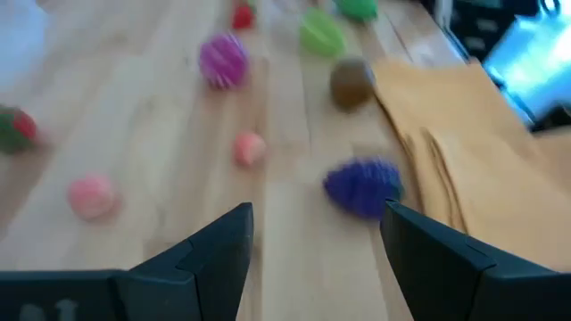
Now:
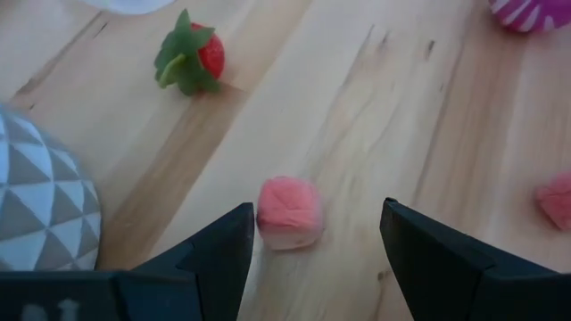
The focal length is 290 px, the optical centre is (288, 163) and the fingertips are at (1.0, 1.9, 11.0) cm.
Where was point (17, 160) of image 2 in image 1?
out of view
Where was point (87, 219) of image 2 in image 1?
out of view
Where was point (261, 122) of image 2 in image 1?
[71, 159]
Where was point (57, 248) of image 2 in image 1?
out of view
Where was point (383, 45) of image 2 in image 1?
[149, 103]
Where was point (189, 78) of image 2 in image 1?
[8, 141]
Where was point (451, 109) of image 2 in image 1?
[193, 128]
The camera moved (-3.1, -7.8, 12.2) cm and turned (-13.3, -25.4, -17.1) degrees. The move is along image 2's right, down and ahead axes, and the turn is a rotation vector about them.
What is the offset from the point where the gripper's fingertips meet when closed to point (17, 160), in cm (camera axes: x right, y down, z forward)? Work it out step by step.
Match in image 1: out of view, so can't triangulate
Depth by eye ≈ 9.3 cm
Right of the camera = (x - centre x) * depth / focal length = (17 - 288) * 9.3 / 290 = -8.7 cm
Down from the camera = (y - centre y) * depth / focal length = (160 - 163) * 9.3 / 290 = -0.1 cm
From the fingertips = (right, down, depth) - fingertips = (-8.7, -0.1, 9.3) - (1.0, 1.9, 11.0) = (-9.7, -2.0, -1.7) cm
Would the fingertips close on that exact spot? no
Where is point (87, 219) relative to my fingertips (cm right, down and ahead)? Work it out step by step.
Match in image 1: out of view, so can't triangulate
Depth by eye ≈ 12.0 cm
Right of the camera = (x - centre x) * depth / focal length = (87 - 288) * 12.0 / 290 = -8.3 cm
Down from the camera = (y - centre y) * depth / focal length = (219 - 163) * 12.0 / 290 = 2.3 cm
From the fingertips = (right, down, depth) - fingertips = (-8.3, 2.3, 12.0) - (1.0, 1.9, 11.0) = (-9.3, 0.4, 1.0) cm
Would the fingertips close on that exact spot? no
